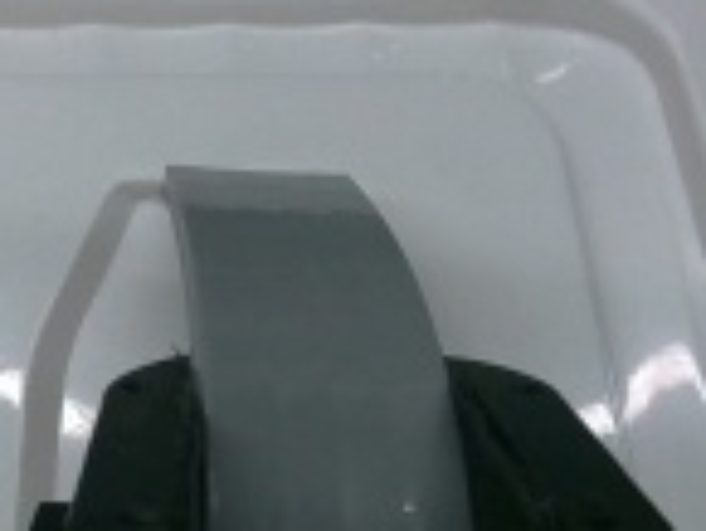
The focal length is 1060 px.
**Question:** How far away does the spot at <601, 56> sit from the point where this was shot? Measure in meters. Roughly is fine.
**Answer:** 0.24m.

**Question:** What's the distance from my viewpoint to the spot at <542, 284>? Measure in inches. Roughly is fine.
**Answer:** 8in.

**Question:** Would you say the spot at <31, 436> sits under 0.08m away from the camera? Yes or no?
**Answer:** No.

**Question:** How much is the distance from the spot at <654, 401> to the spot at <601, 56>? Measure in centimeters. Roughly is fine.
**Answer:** 8cm.

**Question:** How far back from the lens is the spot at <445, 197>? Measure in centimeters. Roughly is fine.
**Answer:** 22cm.

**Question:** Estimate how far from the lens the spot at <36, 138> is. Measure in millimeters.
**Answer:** 218mm.

